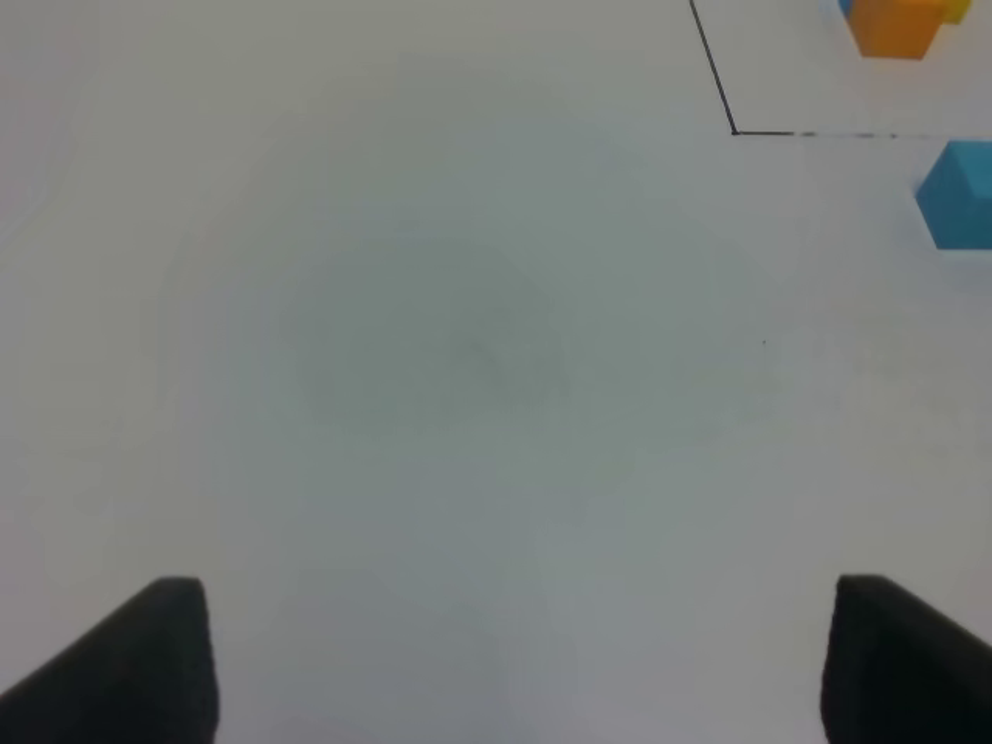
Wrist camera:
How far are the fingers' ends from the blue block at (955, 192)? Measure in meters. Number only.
0.428
